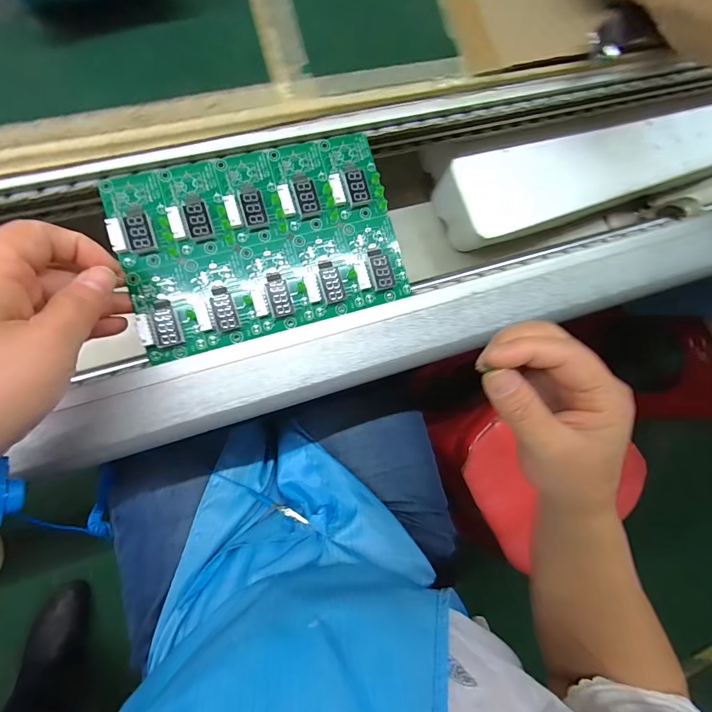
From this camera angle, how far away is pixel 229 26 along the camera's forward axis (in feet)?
0.845

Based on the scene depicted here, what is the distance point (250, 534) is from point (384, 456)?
0.518 ft

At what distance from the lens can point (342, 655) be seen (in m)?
0.199

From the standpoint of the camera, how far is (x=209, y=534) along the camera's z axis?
1.227ft

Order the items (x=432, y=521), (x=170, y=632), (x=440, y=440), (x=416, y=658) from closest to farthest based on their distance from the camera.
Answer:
(x=416, y=658) → (x=170, y=632) → (x=432, y=521) → (x=440, y=440)

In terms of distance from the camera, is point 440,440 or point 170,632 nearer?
point 170,632

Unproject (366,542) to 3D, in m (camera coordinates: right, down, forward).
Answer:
(0.010, 0.178, 0.355)

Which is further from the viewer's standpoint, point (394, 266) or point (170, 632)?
point (170, 632)

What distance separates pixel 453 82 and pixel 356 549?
397 millimetres

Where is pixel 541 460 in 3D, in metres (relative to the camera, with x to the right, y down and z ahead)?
(0.099, 0.055, 0.198)

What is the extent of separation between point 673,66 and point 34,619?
144.2cm

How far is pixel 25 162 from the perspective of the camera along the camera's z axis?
0.739 feet

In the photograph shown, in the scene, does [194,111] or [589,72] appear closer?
[194,111]

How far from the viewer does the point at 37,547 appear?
0.908 m

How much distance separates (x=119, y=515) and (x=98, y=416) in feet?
0.713

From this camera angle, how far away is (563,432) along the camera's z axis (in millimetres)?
193

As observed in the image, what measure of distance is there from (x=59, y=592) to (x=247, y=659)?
103.7 centimetres

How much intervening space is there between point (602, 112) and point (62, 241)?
455 mm

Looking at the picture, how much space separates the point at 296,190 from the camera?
253 millimetres

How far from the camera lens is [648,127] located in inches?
15.16

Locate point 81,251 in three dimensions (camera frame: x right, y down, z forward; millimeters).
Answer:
(-147, -56, 199)

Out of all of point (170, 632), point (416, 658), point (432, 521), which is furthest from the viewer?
point (432, 521)

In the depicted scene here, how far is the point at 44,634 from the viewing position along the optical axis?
846 millimetres
